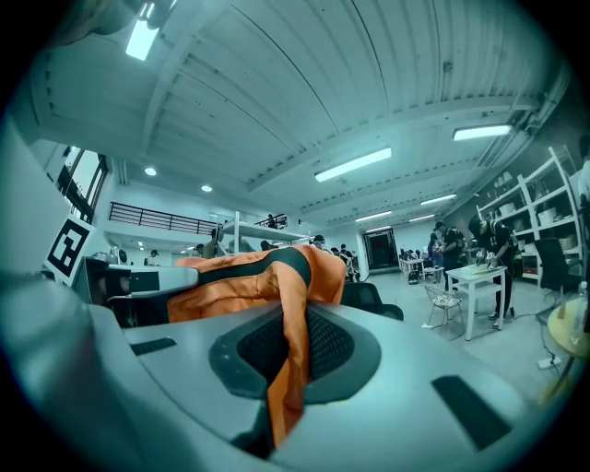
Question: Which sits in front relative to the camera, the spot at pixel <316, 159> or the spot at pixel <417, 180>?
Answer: the spot at pixel <316, 159>

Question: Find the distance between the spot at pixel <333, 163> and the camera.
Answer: 7.9 feet

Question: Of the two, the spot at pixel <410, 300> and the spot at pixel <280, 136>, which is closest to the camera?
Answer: the spot at pixel <280, 136>

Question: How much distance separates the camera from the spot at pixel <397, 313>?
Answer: 1.9 feet

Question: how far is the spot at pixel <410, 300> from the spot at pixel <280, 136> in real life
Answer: 14.5 feet

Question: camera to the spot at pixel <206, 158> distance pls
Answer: 6.2 feet

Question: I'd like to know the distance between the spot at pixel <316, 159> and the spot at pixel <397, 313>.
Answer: 6.9 feet

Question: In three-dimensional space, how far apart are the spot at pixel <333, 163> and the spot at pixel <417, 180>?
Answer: 7.2 feet

